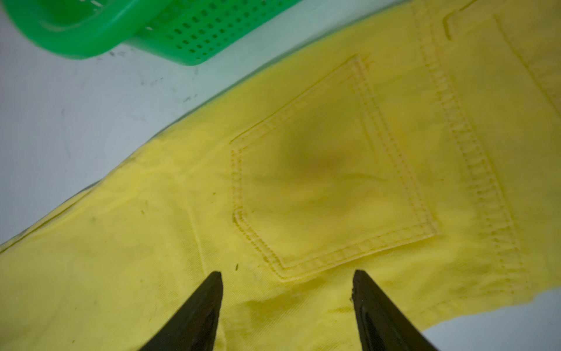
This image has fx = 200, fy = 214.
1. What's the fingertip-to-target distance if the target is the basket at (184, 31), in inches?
Roughly 6.4 inches.
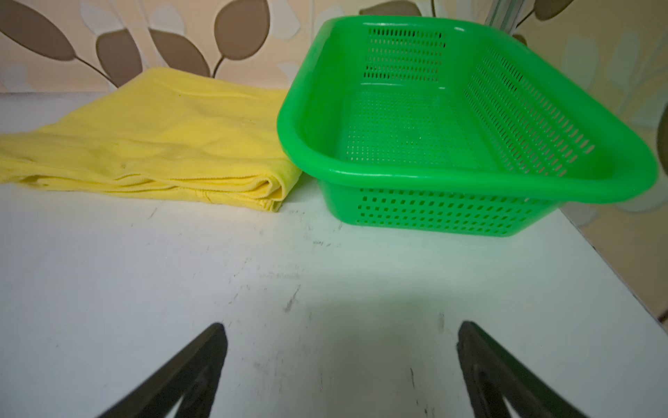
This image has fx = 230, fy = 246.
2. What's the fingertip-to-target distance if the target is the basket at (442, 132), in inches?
Roughly 12.3 inches.
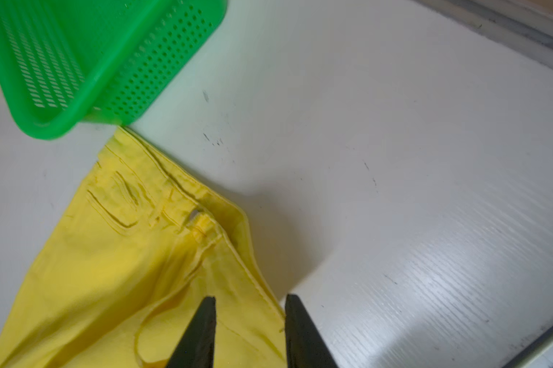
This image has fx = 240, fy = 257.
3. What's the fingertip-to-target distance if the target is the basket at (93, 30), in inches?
Roughly 16.2 inches.
